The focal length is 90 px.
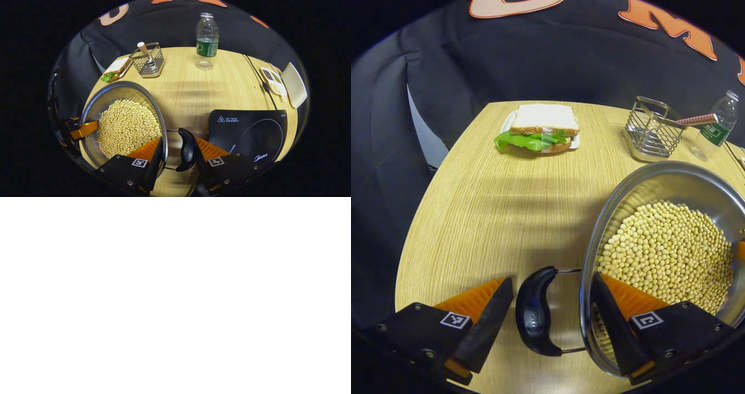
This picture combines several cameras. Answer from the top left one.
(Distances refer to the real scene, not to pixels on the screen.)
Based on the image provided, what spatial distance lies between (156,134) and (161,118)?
6.8 centimetres

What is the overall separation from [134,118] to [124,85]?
3.78 inches

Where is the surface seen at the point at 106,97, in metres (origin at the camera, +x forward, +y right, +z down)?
(0.183, -0.187, -0.010)

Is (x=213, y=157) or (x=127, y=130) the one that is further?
(x=127, y=130)

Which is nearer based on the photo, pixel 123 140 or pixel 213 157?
pixel 213 157

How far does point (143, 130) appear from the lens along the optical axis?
0.587 ft

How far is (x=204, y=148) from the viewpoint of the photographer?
0.096m

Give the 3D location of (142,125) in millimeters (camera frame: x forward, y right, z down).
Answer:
(185, -78, 67)

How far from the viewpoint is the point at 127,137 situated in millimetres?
173

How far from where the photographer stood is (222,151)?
8.1cm

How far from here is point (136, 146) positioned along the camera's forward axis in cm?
15.7

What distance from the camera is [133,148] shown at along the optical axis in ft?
0.510

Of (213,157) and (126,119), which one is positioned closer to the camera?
(213,157)

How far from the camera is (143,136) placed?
0.562 ft

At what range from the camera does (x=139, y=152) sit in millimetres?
87

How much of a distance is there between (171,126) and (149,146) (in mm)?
99

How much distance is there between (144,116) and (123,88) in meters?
0.091

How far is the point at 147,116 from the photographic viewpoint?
19.3 centimetres

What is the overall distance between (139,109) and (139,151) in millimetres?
129

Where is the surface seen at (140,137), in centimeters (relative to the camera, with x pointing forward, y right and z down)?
(17.1, -7.9, 9.6)

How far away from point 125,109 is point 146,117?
0.223ft
